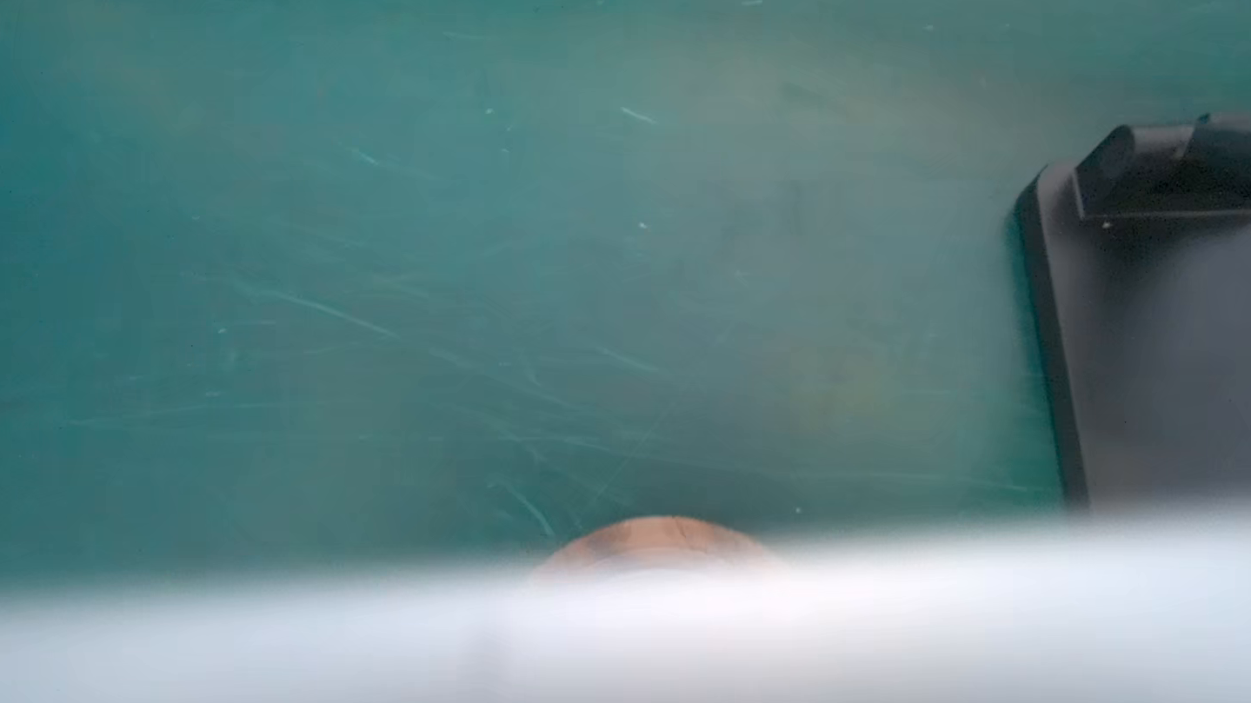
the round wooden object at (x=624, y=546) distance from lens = 0.144 metres.
